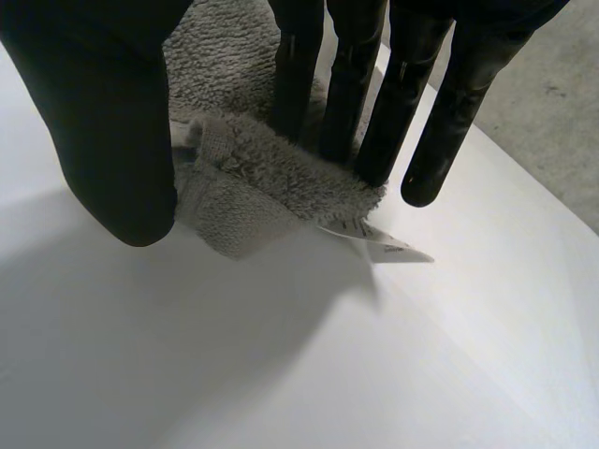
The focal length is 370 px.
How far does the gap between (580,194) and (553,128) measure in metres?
0.115

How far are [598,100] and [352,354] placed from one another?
1.806 feet

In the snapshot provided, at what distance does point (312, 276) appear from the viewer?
0.287m

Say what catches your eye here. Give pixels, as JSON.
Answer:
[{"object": "small white label", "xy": [379, 241]}]

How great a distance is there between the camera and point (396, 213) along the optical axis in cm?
38.0

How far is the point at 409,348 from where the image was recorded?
0.293m

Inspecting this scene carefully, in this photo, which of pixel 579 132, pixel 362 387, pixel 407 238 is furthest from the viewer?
pixel 579 132

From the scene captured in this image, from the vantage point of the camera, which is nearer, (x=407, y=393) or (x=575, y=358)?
(x=407, y=393)

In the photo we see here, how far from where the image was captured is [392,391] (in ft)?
0.872

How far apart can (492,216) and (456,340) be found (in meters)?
0.216

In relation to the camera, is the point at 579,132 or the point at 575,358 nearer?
the point at 575,358

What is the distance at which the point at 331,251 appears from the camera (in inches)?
12.16

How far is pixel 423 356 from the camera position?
295mm

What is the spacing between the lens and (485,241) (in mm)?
429

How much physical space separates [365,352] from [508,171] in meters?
0.446

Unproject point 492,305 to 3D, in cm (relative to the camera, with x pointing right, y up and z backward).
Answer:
(19.9, -8.5, -37.0)

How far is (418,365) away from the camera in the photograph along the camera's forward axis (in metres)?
0.289

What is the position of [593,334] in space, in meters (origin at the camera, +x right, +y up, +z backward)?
(0.344, -0.131, -0.422)
